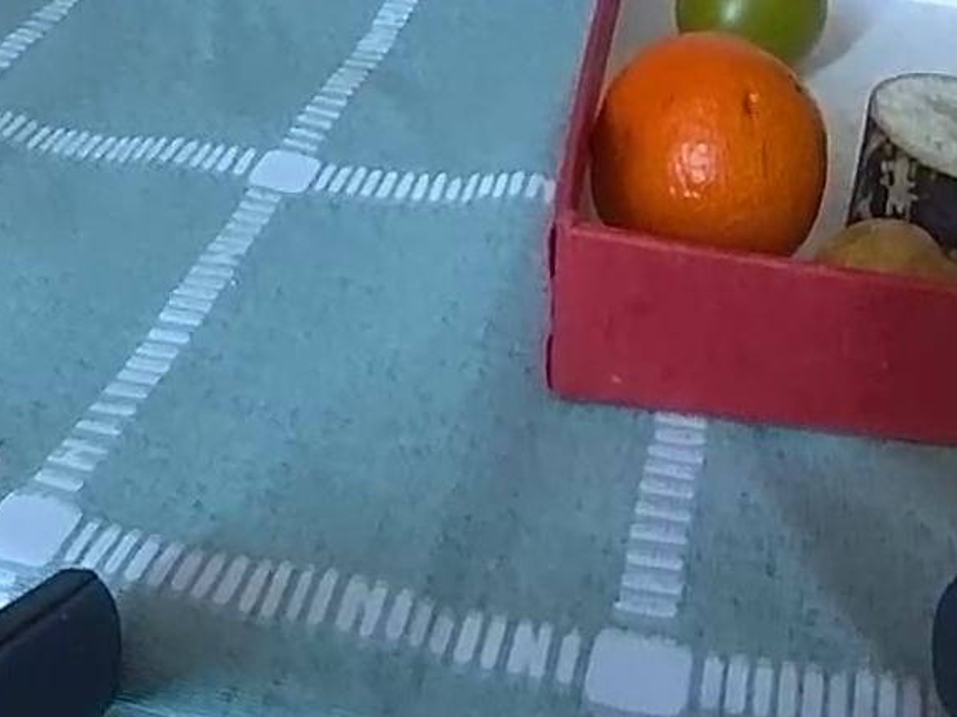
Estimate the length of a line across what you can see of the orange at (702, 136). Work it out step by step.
Physical size ≈ 3.8 cm
Endpoints: (597, 115), (826, 161)
Size in the image = sqrt((826 - 597)^2 + (161 - 115)^2) = 234 px
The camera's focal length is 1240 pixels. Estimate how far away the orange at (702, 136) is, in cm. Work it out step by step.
Distance = focal length * physical size / size in the image = 1240 * 3.8 / 234 = 20.1 cm
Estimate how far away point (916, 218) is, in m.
0.201
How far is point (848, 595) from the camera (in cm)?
16.6
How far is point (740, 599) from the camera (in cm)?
16.6
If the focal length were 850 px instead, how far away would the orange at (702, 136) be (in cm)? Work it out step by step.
Distance = focal length * physical size / size in the image = 850 * 3.8 / 234 = 13.8 cm
